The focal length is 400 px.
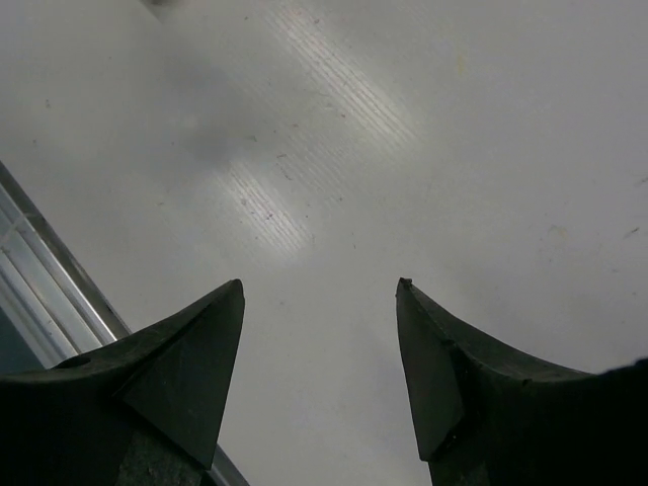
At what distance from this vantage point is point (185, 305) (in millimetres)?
364

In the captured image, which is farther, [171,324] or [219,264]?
[219,264]

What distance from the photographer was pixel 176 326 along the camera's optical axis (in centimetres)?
10.0

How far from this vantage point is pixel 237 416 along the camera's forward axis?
1.168 ft

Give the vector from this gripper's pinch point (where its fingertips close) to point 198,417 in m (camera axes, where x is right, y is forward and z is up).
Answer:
(-0.029, -0.047, -0.027)

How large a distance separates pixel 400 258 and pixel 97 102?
32.2cm

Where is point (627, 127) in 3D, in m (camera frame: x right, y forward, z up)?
(0.205, 0.273, 0.079)

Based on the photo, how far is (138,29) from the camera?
365mm

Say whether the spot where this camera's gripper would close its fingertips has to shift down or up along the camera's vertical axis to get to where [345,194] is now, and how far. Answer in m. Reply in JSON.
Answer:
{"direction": "up", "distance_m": 0.056}

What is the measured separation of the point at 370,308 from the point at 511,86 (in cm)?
19.9

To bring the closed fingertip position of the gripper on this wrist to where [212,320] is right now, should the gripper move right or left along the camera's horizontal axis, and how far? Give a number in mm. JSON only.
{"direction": "left", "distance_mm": 29}

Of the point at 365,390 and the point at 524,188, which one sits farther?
the point at 365,390

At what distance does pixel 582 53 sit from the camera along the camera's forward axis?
278 millimetres

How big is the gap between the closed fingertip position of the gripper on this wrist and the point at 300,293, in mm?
190

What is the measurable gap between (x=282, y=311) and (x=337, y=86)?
19.2 centimetres

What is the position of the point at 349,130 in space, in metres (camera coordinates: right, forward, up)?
(0.014, 0.321, 0.089)

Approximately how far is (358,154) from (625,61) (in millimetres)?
195

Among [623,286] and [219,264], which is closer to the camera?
[623,286]

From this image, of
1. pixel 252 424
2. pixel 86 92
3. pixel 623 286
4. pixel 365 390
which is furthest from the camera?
pixel 86 92

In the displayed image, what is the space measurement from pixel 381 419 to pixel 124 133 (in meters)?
0.346

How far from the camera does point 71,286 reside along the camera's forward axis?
0.393 meters

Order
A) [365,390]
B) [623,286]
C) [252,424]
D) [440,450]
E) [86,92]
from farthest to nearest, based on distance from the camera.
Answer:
[86,92], [252,424], [365,390], [623,286], [440,450]

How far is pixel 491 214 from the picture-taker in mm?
297

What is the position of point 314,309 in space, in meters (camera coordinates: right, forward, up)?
(-0.015, 0.334, -0.057)

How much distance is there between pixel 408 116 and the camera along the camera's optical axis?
30.9cm

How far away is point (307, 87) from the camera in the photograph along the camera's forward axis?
1.076 ft

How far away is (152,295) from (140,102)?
0.180 metres
